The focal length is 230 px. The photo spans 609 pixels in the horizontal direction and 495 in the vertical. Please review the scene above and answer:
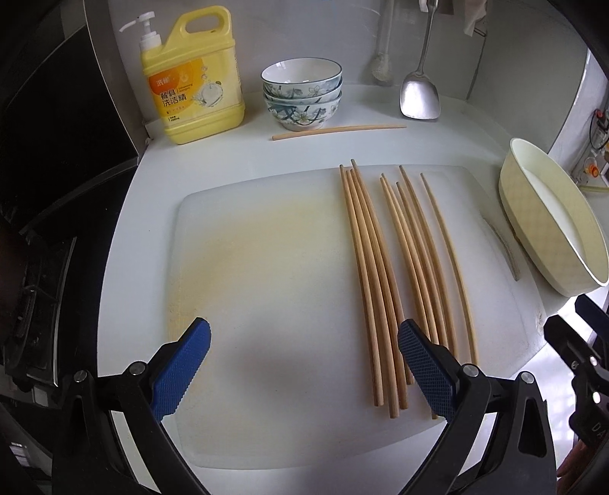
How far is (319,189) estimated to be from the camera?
24.0cm

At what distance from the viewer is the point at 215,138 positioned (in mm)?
328

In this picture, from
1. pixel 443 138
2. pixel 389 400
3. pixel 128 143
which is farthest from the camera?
pixel 443 138

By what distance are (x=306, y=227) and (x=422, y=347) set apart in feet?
0.504

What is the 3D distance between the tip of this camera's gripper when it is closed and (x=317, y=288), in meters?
0.056

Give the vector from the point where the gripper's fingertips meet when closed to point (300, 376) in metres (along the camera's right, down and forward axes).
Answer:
(-0.003, 0.052, 0.021)

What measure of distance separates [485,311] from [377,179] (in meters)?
0.184

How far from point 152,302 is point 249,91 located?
14.98 inches

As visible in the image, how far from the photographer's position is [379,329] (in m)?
0.166

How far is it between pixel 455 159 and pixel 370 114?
17.4 centimetres

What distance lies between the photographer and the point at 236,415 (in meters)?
0.135

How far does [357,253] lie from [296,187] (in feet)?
0.325

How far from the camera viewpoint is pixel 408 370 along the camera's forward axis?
0.147m

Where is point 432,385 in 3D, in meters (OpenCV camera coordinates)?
(0.049, 0.050, 0.069)

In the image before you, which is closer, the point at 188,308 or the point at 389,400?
the point at 389,400

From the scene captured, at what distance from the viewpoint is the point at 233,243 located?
0.208 m

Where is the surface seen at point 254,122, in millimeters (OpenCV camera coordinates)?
(-87, -226, 349)

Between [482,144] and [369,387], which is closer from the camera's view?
[369,387]

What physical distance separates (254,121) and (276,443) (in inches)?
17.08

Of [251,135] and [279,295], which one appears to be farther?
[251,135]

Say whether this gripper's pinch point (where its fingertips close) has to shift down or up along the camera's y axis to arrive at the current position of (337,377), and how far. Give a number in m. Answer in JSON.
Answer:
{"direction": "down", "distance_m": 0.054}

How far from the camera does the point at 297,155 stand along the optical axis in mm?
292

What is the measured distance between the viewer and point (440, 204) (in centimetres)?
23.4

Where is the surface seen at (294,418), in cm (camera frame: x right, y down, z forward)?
(-0.7, 11.6, 13.6)

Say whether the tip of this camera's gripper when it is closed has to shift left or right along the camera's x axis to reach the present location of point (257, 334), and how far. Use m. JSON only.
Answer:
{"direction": "left", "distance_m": 0.036}

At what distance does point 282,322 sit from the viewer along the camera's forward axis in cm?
17.2

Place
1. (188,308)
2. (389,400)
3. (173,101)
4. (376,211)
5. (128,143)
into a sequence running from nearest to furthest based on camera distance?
(389,400) → (188,308) → (376,211) → (173,101) → (128,143)
